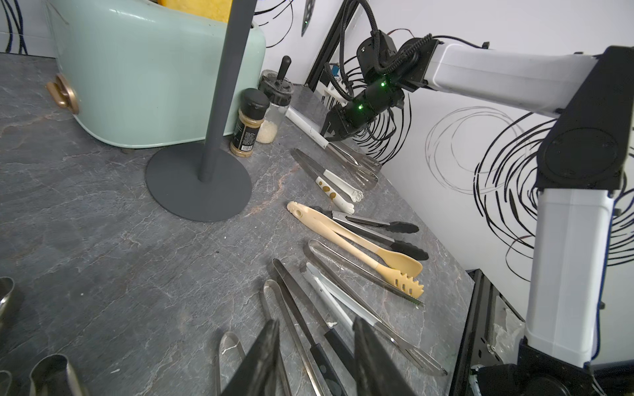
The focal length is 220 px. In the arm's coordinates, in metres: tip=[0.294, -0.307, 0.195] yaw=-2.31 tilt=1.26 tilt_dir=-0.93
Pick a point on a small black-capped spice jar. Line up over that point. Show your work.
Small black-capped spice jar: at (254, 103)
Spot straight below the gripper: (217, 377)
Offset right in the picture ≈ -0.053 m, after correcting for the viewing angle (in raw pixels, the point is right of the landing spot)
Offset up in the picture ≈ 0.288 m
Picture right, in the arm's axes = (cos(yaw), sin(yaw)) = (cos(-2.31), sin(-2.31)) = (-0.674, -0.739)
Picture up, in the arm's axes = (-sin(yaw), cos(yaw)) = (0.739, -0.674)
Move = offset right × picture right + offset up × picture up = -0.053 × (-0.674, -0.739) + 0.288 × (0.739, -0.674) = (0.249, -0.155) m
New position = tip + move = (0.294, -0.307) + (0.249, -0.155) = (0.543, -0.462) m
Length of the move = √(0.249² + (-0.155)²) = 0.293 m
Lined up already (within 0.02 m)? 0.293 ≥ 0.02, so no
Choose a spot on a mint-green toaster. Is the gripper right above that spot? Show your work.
Mint-green toaster: at (139, 52)
Spot straight below the gripper: (217, 377)
Offset right in the picture ≈ -0.167 m
Offset up in the picture ≈ 0.222 m
Picture right, in the arm's axes = (cos(yaw), sin(yaw)) = (cos(-2.31), sin(-2.31)) = (-0.674, -0.739)
Picture up, in the arm's axes = (-sin(yaw), cos(yaw)) = (0.739, -0.674)
Move = offset right × picture right + offset up × picture up = -0.167 × (-0.674, -0.739) + 0.222 × (0.739, -0.674) = (0.277, -0.026) m
New position = tip + move = (0.294, -0.307) + (0.277, -0.026) = (0.571, -0.333) m
Length of the move = √(0.277² + (-0.026)²) = 0.278 m
Lined up (within 0.02 m)? 0.278 ≥ 0.02, so no
